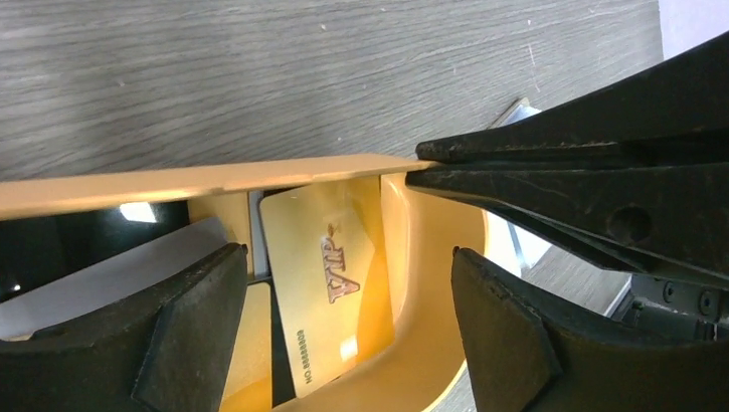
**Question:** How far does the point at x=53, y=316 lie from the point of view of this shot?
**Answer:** 4.6 in

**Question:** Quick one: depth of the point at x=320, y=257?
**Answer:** 6.7 in

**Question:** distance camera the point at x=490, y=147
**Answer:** 5.1 in

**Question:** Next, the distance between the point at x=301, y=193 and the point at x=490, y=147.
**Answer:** 2.7 in

